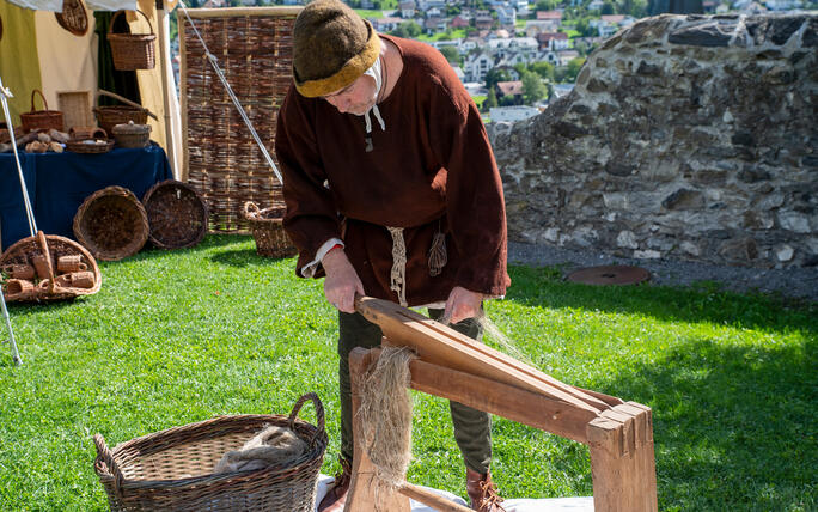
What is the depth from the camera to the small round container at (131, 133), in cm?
693.0
